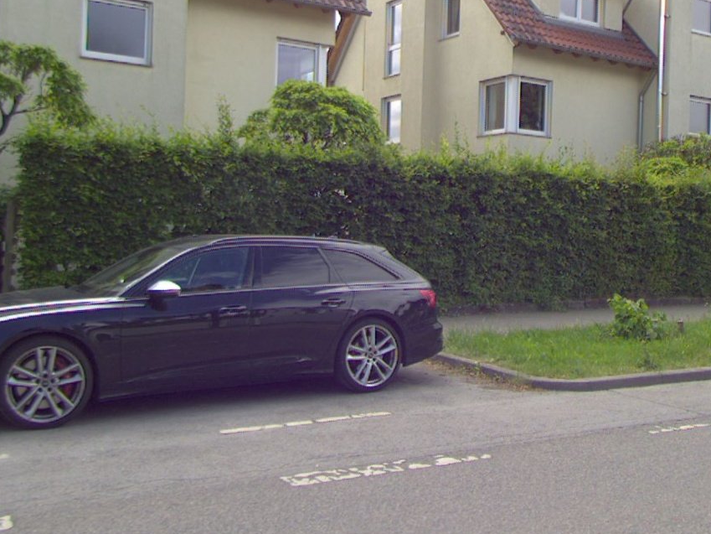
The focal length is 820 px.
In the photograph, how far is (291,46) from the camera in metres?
19.1

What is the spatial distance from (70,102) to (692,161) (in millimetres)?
11692

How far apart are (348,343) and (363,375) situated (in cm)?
34

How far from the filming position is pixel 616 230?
15.5m

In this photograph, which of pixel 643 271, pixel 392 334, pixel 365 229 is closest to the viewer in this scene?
pixel 392 334

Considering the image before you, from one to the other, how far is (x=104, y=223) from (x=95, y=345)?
15.1 ft

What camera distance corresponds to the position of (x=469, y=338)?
32.1 ft

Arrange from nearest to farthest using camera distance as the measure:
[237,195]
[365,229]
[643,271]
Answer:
[237,195]
[365,229]
[643,271]

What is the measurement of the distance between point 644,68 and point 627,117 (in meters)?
1.37

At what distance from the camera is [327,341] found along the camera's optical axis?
25.7 ft

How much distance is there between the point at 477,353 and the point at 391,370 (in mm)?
1073

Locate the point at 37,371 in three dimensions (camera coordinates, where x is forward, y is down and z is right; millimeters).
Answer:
(6578, 768, -2438)

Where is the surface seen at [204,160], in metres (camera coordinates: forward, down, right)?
(11.65, -1.43, -2.09)

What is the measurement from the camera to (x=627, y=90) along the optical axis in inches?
879

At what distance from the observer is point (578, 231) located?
15109mm

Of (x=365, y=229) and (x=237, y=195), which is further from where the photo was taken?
(x=365, y=229)

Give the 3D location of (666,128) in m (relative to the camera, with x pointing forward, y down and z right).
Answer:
(21.68, -3.59, 8.41)

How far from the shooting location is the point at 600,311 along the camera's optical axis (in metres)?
12.2

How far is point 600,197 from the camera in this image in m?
15.3

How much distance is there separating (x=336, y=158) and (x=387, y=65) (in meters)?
12.8

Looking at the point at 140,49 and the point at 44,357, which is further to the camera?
the point at 140,49

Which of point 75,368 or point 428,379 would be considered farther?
point 428,379

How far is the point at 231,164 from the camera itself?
11.8m
